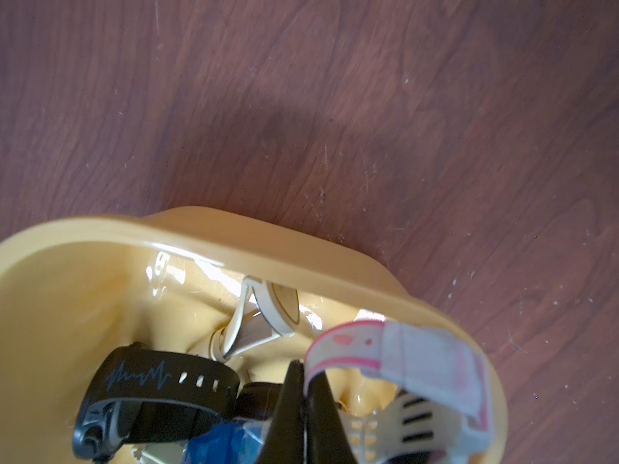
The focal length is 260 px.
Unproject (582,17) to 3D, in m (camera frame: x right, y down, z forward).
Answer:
(0.110, -0.080, 0.104)

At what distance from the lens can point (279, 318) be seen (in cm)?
10.6

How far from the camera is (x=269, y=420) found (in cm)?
12.3

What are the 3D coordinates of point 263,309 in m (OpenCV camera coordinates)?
(-0.019, 0.029, 0.104)

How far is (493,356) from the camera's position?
0.506ft

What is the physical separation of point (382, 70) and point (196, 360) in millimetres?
146

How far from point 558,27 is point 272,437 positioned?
0.559 ft

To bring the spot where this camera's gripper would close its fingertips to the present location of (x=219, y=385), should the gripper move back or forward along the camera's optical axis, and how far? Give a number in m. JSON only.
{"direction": "forward", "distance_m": 0.026}

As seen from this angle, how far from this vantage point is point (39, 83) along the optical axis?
10.8cm

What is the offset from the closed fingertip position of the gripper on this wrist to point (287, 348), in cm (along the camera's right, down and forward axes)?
(-1.3, 1.0, 4.7)

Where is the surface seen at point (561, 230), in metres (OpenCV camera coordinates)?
(0.126, -0.001, 0.131)

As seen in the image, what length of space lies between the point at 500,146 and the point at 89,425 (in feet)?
0.69

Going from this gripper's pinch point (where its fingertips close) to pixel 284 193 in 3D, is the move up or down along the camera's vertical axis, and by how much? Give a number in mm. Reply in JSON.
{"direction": "up", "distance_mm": 66}

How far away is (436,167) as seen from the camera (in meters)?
0.12

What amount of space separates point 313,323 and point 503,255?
4.08 inches

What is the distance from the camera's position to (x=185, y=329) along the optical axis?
141mm

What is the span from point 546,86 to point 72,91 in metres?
0.20

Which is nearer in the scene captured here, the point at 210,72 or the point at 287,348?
the point at 210,72

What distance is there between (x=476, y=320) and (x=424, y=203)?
7.3 centimetres

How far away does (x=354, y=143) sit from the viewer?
117 millimetres

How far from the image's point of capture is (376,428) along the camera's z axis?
90 millimetres

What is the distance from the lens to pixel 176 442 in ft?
0.43

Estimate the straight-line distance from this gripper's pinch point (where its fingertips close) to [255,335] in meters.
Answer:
0.04

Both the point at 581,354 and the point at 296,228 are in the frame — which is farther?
the point at 581,354

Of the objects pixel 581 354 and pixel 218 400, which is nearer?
pixel 218 400
